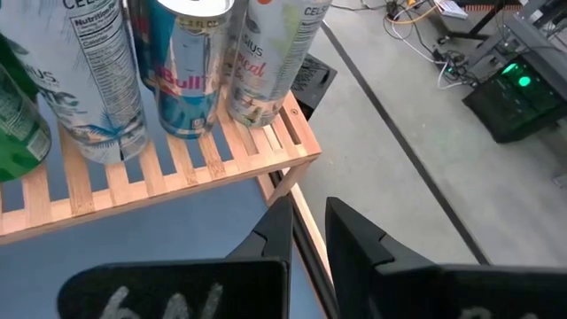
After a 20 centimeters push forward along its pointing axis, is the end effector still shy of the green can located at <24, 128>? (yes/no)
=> no
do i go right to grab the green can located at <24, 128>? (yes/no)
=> no
